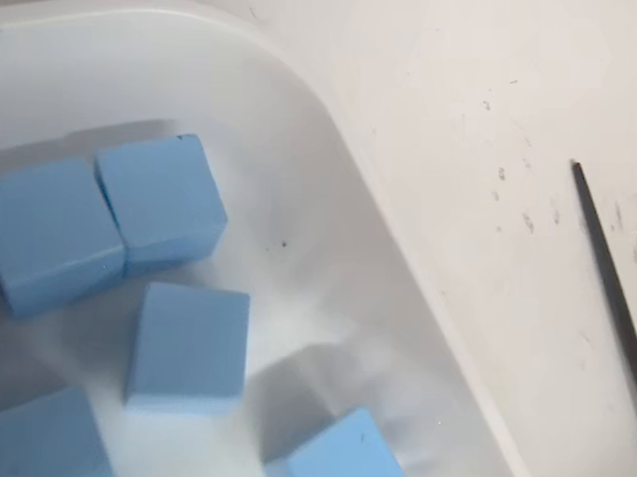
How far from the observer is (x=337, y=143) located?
7.50 inches

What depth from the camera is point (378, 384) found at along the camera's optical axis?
0.213 meters

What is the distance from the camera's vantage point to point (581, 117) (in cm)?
31.7

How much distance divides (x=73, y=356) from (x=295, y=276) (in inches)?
2.85

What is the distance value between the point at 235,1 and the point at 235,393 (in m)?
0.156

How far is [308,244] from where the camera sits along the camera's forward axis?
0.224 m

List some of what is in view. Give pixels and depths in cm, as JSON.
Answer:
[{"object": "white tray", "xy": [522, 468], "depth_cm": 16.8}]

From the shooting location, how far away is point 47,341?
20.6cm

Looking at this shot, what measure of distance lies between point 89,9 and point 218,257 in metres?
0.084

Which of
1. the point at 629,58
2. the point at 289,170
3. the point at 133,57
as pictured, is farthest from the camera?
the point at 629,58

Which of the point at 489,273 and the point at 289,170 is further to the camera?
the point at 489,273

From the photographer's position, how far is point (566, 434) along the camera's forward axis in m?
0.250

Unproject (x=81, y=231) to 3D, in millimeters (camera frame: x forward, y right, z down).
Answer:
(191, -62, -1)

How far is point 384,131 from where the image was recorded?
0.274 metres

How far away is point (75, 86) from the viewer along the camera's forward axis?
7.52 inches

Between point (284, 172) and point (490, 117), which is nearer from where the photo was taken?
point (284, 172)

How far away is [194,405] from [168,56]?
0.095 metres

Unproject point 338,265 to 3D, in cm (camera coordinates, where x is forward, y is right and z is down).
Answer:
(21.2, 0.8, 0.9)
